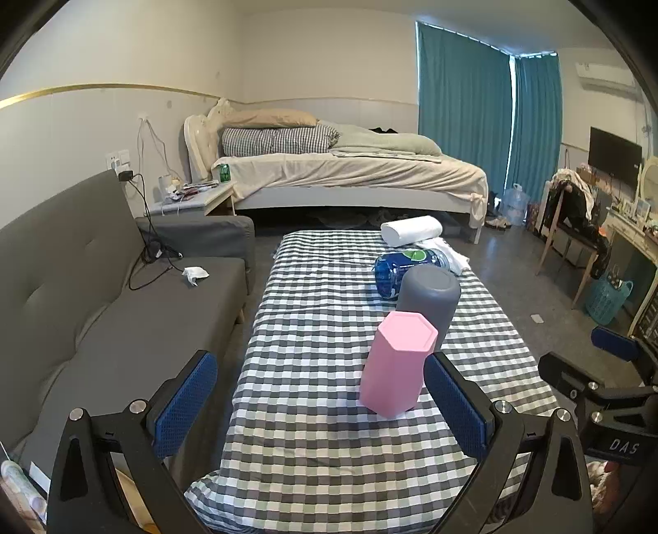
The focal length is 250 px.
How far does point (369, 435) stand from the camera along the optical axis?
0.206 m

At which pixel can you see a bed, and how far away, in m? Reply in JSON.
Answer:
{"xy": [349, 172], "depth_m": 1.514}

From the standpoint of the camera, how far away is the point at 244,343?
936 mm

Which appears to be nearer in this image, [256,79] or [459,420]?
[459,420]

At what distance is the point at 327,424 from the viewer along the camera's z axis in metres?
0.218

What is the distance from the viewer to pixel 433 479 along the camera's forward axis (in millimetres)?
157

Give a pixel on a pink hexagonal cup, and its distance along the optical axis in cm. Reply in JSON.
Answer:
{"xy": [395, 363], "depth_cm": 18.7}

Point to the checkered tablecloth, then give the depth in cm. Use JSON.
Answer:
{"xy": [311, 369], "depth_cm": 27.6}

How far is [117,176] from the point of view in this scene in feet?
2.424

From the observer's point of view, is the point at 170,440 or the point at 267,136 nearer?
the point at 170,440

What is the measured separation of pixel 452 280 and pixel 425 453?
181 mm

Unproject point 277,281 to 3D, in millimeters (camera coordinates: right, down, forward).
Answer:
(-72, 1, 426)

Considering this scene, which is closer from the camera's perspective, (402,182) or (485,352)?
(485,352)

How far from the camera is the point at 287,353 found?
0.297 meters

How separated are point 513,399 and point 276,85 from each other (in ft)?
11.000

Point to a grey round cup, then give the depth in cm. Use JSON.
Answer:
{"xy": [427, 298], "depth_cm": 23.5}

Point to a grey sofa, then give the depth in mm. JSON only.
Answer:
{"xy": [103, 295], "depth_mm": 643}

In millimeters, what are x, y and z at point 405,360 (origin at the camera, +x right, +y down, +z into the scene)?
(67, 62, 184)

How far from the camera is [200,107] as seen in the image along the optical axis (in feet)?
4.836

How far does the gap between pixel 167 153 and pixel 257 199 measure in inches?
27.17

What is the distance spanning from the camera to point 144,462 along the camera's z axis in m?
0.040

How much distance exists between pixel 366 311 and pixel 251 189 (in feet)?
4.756
